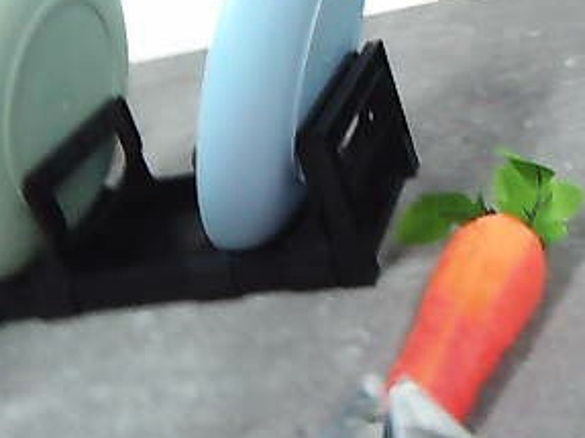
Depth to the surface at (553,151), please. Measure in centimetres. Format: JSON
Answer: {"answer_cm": 48.5}
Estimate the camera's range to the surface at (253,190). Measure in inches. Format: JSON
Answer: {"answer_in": 15.8}
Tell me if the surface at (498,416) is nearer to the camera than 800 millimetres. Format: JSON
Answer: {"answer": true}
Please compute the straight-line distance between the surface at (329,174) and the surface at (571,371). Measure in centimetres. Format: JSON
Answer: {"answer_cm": 14.0}
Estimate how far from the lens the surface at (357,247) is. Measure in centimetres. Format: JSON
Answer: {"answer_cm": 42.6}
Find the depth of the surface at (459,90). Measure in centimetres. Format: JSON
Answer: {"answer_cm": 59.8}
